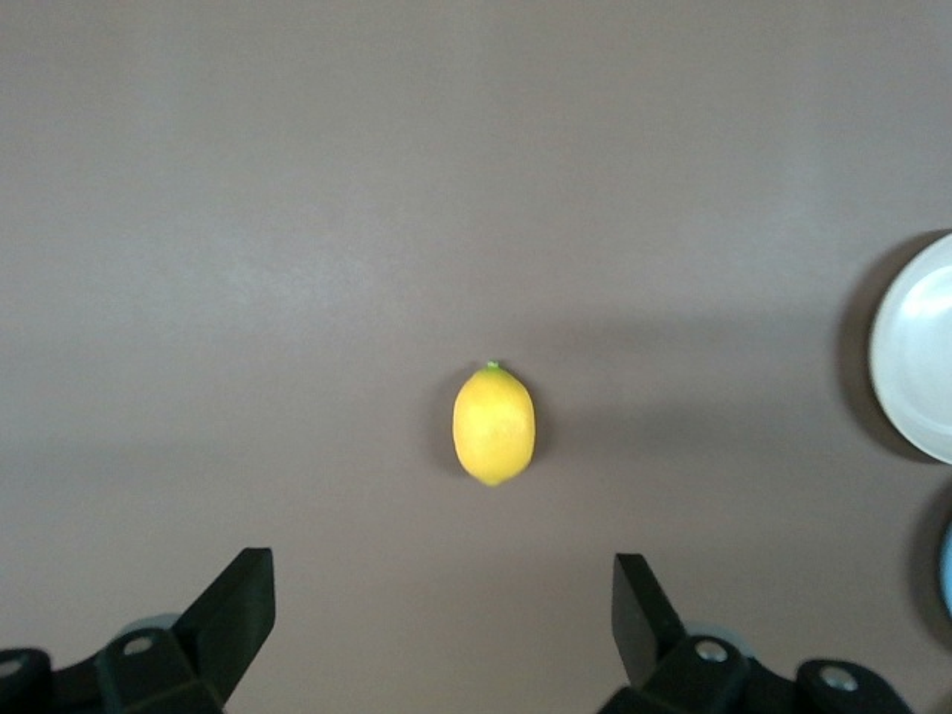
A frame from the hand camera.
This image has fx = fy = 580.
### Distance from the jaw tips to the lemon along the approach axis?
I'd say 26.2 cm.

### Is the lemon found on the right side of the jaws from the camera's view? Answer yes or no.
Yes

